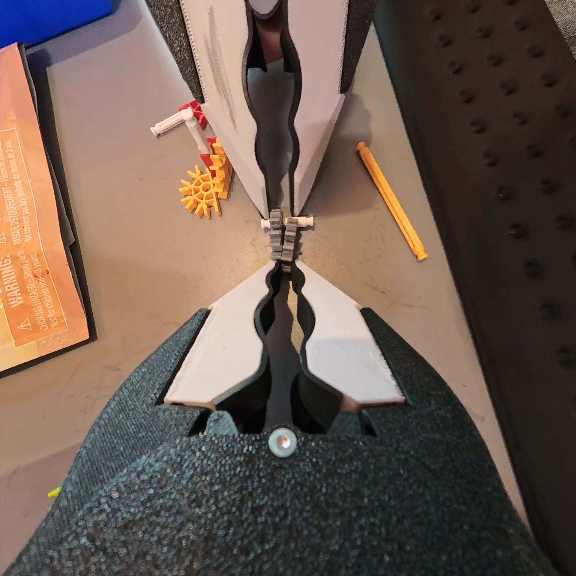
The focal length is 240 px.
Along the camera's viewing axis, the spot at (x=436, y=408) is 6.2 cm out.
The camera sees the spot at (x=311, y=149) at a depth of 12.5 cm.
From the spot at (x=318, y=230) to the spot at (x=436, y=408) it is 11.9 cm.
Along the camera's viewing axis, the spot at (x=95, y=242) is 16.8 cm out.
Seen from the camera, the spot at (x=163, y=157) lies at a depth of 17.6 cm.
